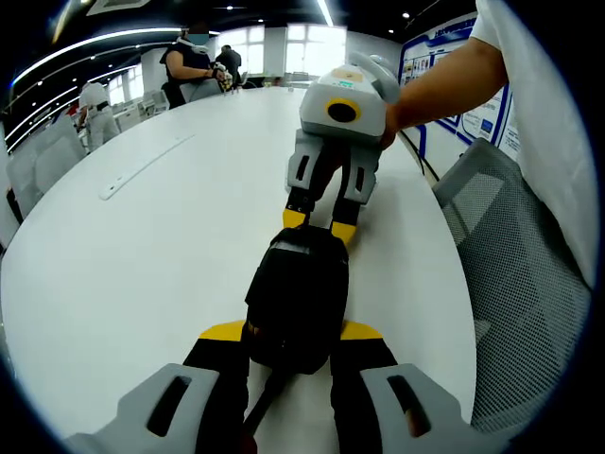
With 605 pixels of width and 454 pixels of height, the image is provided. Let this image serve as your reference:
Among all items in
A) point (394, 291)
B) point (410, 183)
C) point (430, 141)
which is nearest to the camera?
point (394, 291)

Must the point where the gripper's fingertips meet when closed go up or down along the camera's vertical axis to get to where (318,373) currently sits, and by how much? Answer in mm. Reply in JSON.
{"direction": "down", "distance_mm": 46}

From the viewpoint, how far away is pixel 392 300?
16.9 centimetres

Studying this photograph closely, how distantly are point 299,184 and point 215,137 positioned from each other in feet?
1.256

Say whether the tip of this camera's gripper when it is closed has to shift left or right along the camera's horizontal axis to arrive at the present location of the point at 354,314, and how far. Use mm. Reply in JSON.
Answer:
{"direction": "right", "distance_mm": 46}

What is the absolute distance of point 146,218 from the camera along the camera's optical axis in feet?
0.718

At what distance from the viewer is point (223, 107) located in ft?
2.451

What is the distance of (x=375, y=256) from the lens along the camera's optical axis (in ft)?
0.673

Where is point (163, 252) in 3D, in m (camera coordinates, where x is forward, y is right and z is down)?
(0.185, -0.151, 0.025)

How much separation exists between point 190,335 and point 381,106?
0.241 m

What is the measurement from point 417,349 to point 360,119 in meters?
0.205

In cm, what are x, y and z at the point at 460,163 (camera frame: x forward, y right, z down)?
(26.4, 30.3, -12.4)

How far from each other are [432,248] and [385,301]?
115 mm

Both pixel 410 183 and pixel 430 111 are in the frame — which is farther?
pixel 410 183

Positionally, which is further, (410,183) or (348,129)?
(410,183)

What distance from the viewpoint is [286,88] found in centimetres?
139.4

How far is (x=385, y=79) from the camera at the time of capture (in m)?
0.118

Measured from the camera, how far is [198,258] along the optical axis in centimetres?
18.6

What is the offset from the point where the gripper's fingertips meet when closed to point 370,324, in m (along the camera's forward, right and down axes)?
(0.036, 0.059, 0.024)

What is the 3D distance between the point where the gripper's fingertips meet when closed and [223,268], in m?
0.103

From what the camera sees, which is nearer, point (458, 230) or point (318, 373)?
point (318, 373)

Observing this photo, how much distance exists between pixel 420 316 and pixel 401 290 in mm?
34

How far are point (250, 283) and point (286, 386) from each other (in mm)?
96

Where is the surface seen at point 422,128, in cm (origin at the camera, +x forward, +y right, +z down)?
(237.8, 193.5, -159.1)

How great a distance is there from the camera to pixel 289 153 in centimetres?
37.0

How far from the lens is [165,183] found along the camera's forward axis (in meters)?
0.282

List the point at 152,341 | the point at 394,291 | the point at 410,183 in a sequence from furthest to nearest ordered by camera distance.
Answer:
the point at 410,183 → the point at 394,291 → the point at 152,341
